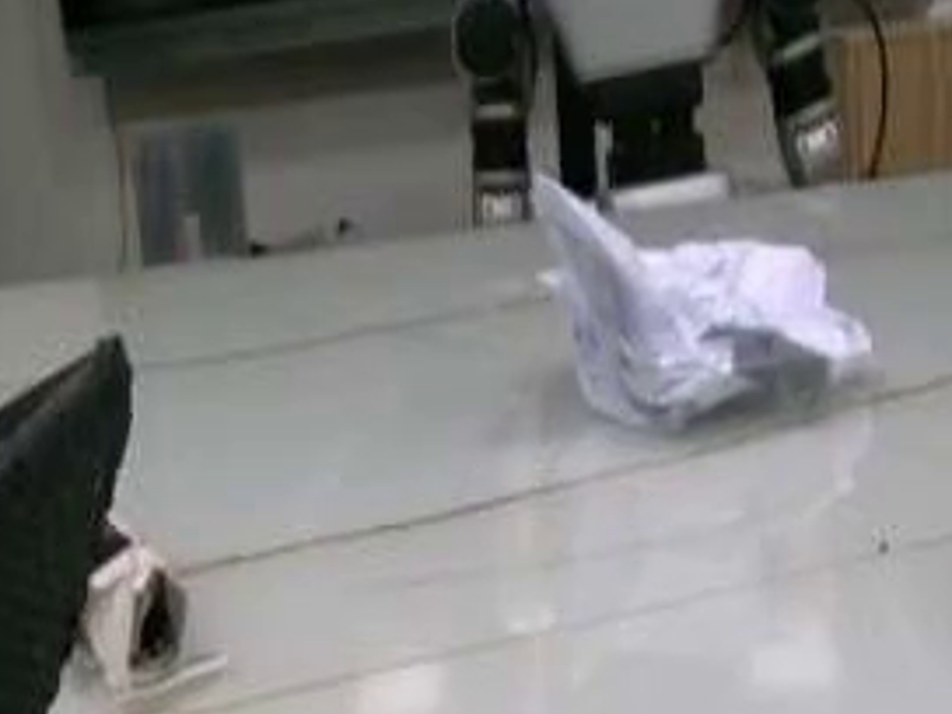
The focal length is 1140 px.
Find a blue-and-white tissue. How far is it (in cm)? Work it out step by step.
Location: (691, 330)
Edges: (553, 291), (853, 374)
Size in the image = √((853 - 553)² + (374 - 291)²) = 311 px
Actual size ≈ 13.2 cm
Distance = focal length × actual size / size in the image = 1140 × 13.2 / 311 = 48.4 cm
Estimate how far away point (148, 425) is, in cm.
57.3
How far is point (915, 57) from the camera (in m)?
2.119
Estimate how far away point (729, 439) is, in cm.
45.7
